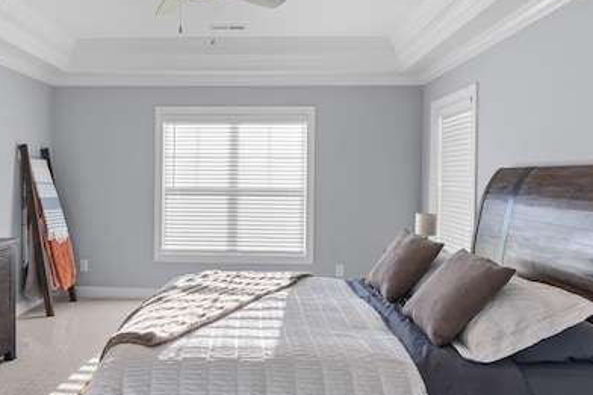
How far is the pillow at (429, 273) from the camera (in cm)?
261.7
